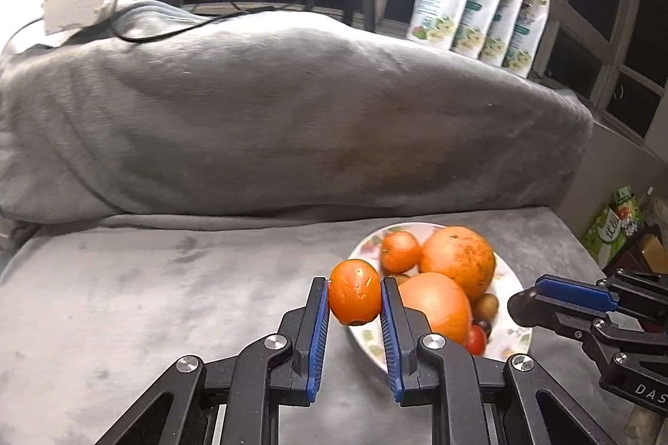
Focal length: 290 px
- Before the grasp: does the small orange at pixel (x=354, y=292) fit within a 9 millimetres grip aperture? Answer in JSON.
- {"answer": false}
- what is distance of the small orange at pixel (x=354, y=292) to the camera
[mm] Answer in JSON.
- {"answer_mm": 110}
